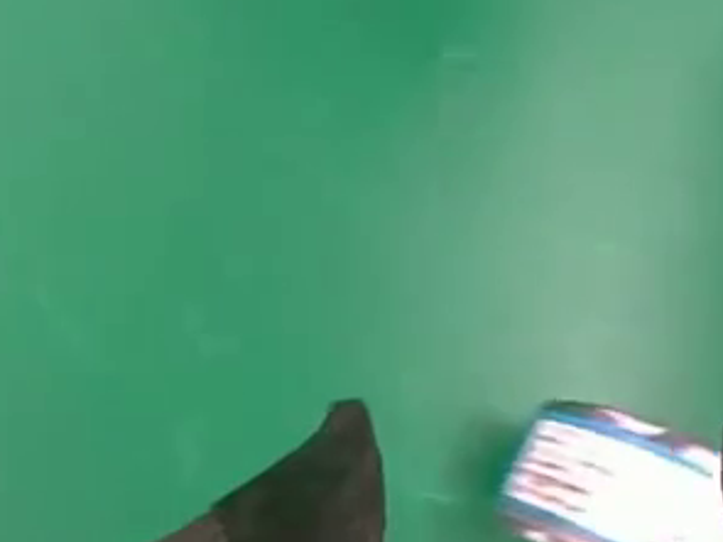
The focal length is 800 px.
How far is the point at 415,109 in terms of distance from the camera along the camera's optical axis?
0.27 metres

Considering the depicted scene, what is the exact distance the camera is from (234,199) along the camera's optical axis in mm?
265

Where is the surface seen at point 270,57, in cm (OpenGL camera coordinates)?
(-2.9, 7.1, -27.7)

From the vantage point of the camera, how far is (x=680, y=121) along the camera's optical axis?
0.27 metres

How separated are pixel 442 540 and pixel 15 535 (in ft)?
0.41

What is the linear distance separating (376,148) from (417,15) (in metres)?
0.05

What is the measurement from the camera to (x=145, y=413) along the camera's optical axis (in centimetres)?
24.9

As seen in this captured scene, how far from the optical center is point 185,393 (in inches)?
9.87

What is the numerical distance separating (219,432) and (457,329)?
0.08 meters

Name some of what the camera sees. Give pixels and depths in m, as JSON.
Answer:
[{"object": "can", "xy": [638, 506], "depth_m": 0.190}]

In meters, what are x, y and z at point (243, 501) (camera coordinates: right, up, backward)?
(-0.011, -0.023, -0.080)

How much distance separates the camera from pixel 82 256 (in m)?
0.26

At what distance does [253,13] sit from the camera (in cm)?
28.1

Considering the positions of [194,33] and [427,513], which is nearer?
[427,513]

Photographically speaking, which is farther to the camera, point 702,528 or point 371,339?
point 371,339

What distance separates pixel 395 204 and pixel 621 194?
7.8 centimetres

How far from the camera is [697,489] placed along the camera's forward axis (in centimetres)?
18.8
